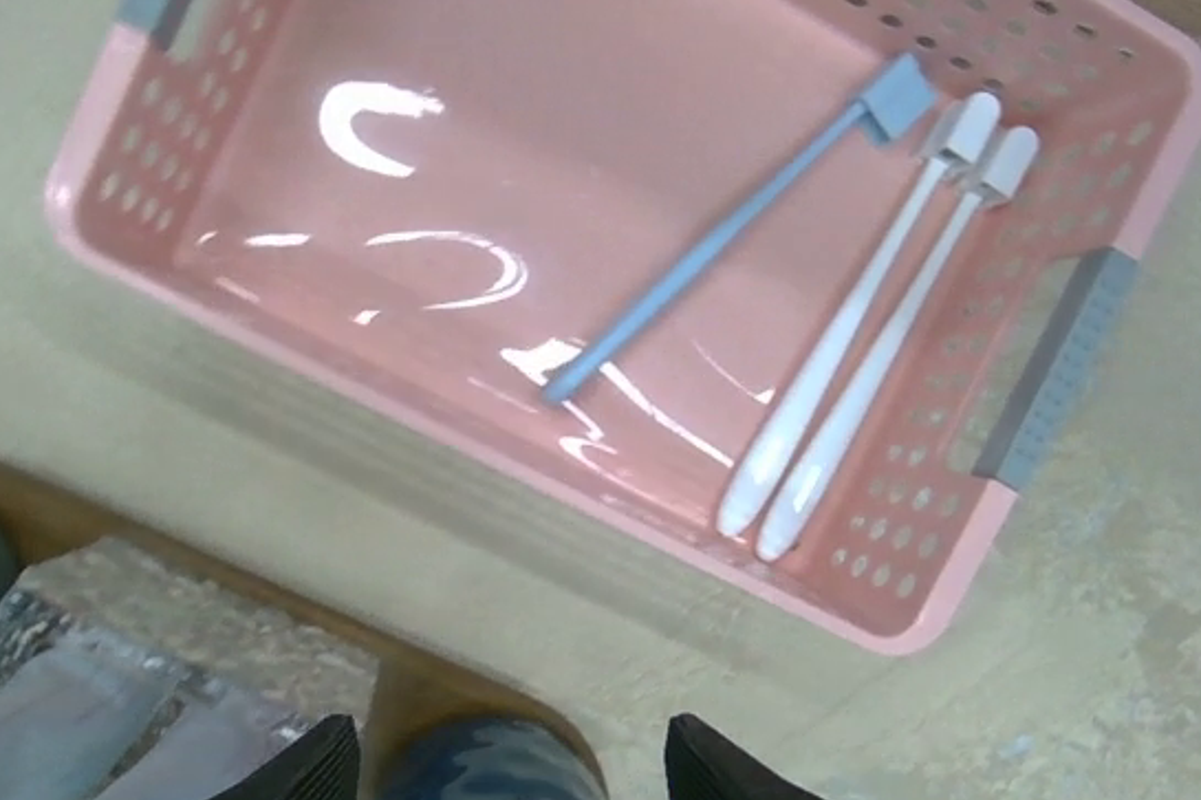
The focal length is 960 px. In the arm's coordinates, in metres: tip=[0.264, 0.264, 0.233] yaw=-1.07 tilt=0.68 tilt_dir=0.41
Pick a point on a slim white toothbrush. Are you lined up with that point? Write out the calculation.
Slim white toothbrush: at (955, 144)
Spot straight below the gripper: (475, 553)
Gap right in the image: about 0.175 m
Gap up in the image: about 0.149 m
Image right, in the arm's axes = (cos(yaw), sin(yaw)) = (cos(-1.07), sin(-1.07)) = (0.480, -0.877)
Image up, in the arm's axes = (-sin(yaw), cos(yaw)) = (0.877, 0.480)
Move = gap right * image right + gap up * image up = 0.175 * (0.480, -0.877) + 0.149 * (0.877, 0.480) = (0.215, -0.082) m
Target = tip + move = (0.264, 0.264) + (0.215, -0.082) = (0.479, 0.182) m
Length of the move = sqrt(0.215^2 + (-0.082)^2) = 0.230 m
Lined up (within 0.02 m)? 0.230 >= 0.02, so no
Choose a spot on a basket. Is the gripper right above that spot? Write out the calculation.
Basket: at (410, 148)
Spot straight below the gripper: (475, 553)
Gap right in the image: about -0.022 m
Gap up in the image: about 0.149 m
Image right, in the arm's axes = (cos(yaw), sin(yaw)) = (cos(-1.07), sin(-1.07)) = (0.480, -0.877)
Image up, in the arm's axes = (-sin(yaw), cos(yaw)) = (0.877, 0.480)
Move = gap right * image right + gap up * image up = -0.022 * (0.480, -0.877) + 0.149 * (0.877, 0.480) = (0.120, 0.091) m
Target = tip + move = (0.264, 0.264) + (0.120, 0.091) = (0.384, 0.355) m
Length of the move = sqrt(0.120^2 + 0.091^2) = 0.151 m
Lined up (within 0.02 m)? 0.151 >= 0.02, so no
